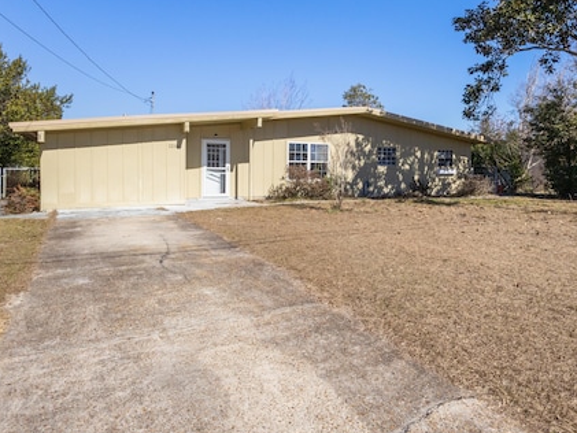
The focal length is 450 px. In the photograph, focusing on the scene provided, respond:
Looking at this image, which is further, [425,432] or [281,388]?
[281,388]

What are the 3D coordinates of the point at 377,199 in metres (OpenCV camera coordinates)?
(3.34, -0.64, 16.52)

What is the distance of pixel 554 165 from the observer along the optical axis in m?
17.7

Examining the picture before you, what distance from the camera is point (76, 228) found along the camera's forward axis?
31.6 ft

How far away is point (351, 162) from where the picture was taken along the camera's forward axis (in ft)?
54.4

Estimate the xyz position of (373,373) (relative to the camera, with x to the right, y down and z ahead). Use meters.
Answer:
(0.57, 1.04, 3.02)

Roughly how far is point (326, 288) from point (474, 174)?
16.6 meters

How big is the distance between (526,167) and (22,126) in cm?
2247

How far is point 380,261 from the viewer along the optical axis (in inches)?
244

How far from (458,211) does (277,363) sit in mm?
10353

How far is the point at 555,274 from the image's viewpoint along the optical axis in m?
5.30

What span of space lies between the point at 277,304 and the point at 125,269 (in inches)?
98.2

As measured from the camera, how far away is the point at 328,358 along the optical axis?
3.27m

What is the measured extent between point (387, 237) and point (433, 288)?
130 inches

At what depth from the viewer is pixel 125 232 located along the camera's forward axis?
355 inches

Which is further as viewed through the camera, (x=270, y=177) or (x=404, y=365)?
(x=270, y=177)

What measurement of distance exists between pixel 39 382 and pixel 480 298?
3.77 metres

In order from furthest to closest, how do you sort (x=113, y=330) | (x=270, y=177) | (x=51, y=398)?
(x=270, y=177), (x=113, y=330), (x=51, y=398)

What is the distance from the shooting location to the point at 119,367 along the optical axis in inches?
127

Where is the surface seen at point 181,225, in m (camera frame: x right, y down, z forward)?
(-2.25, 0.18, 9.88)

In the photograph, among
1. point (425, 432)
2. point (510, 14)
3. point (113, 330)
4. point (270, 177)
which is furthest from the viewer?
point (270, 177)

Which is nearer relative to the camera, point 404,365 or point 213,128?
point 404,365

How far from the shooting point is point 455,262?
601cm
